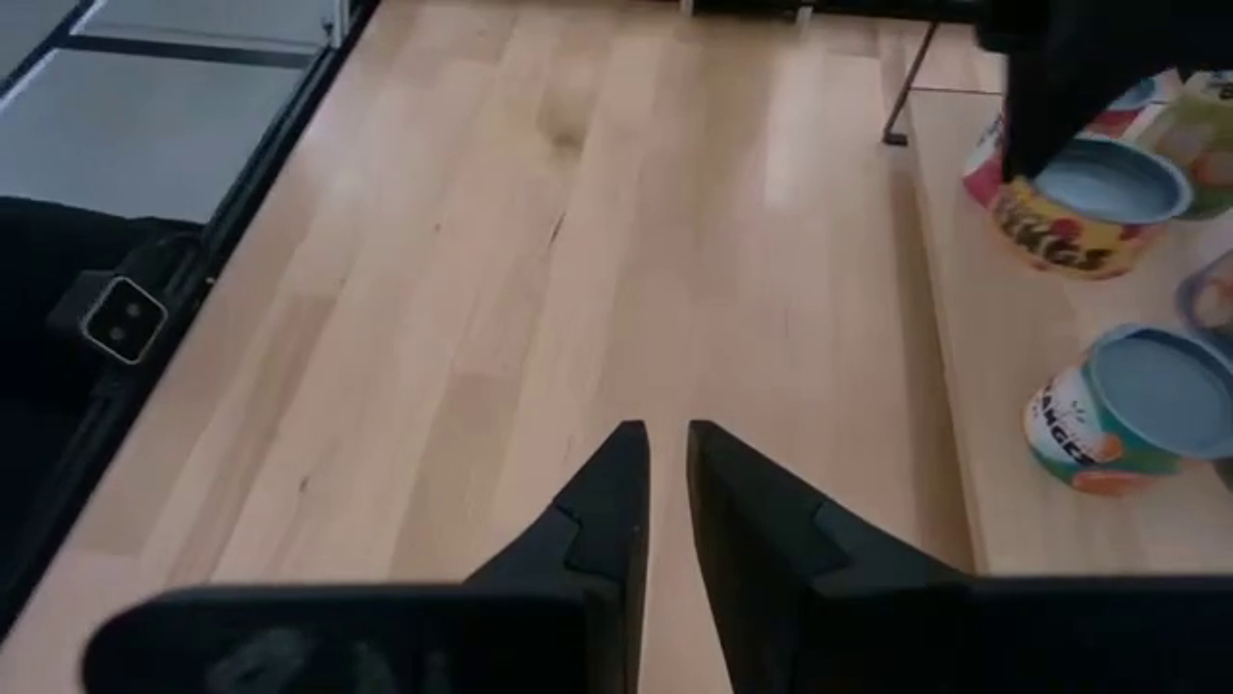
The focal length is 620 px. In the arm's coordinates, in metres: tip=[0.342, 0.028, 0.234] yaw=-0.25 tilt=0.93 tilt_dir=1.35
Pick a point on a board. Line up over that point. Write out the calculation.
Board: pixel (993, 396)
Going straight down, the gripper lands at: (653, 641)
Error right in the image ≈ 0.183 m
Error up in the image ≈ 0.113 m
Image right, in the arm's axes = (cos(yaw), sin(yaw)) = (cos(-0.25), sin(-0.25)) = (0.969, -0.247)
Image up, in the arm's axes = (-sin(yaw), cos(yaw)) = (0.247, 0.969)
Move = error right × image right + error up × image up = 0.183 × (0.969, -0.247) + 0.113 × (0.247, 0.969) = (0.205, 0.064) m
Target = tip + move = (0.342, 0.028) + (0.205, 0.064) = (0.547, 0.092) m
Length of the move = √(0.205² + 0.064²) = 0.215 m
Already lined up (within 0.02 m)? 0.215 ≥ 0.02, so no
